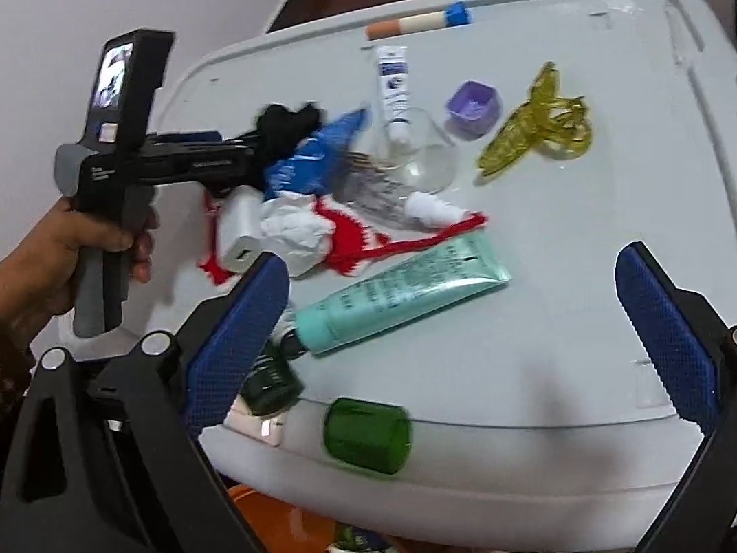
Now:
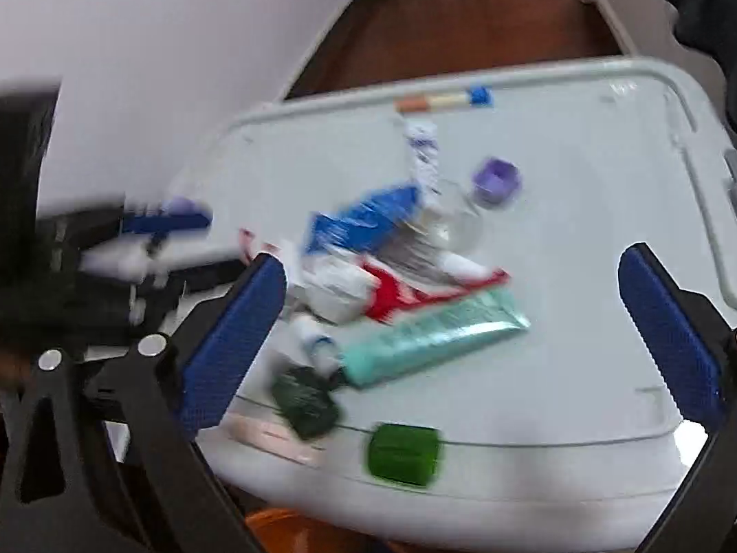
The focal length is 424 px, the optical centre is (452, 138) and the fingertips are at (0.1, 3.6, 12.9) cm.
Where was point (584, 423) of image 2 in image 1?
[572, 400]
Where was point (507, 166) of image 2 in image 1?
[486, 90]
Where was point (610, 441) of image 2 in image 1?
[602, 424]
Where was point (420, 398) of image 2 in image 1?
[385, 368]
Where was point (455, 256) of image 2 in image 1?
[426, 196]
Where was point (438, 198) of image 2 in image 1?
[407, 128]
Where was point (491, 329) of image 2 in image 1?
[465, 284]
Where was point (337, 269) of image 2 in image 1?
[287, 216]
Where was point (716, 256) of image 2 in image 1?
[732, 197]
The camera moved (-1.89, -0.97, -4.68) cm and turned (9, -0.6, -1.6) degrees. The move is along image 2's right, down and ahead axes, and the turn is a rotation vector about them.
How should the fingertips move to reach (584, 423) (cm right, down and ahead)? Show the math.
Same point in image 1: (572, 400)
Lens distortion: too large to triangulate
Depth ≈ 19.6 cm
Right of the camera ≈ 7.6 cm
Down from the camera ≈ 16.5 cm
From the fingertips = (right, down, depth) − fingertips = (7.6, 16.5, 19.6) − (0.1, 3.6, 12.9) = (7.5, 12.9, 6.7) cm
Between the fingers? no
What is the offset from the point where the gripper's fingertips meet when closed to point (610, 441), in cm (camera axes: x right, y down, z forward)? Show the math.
Same point in image 1: (602, 424)
Lens distortion: too large to triangulate
Depth ≈ 18.2 cm
Right of the camera ≈ 8.9 cm
Down from the camera ≈ 17.2 cm
From the fingertips = (right, down, depth) − fingertips = (8.9, 17.2, 18.2) − (0.1, 3.6, 12.9) = (8.8, 13.6, 5.3) cm
Between the fingers? no
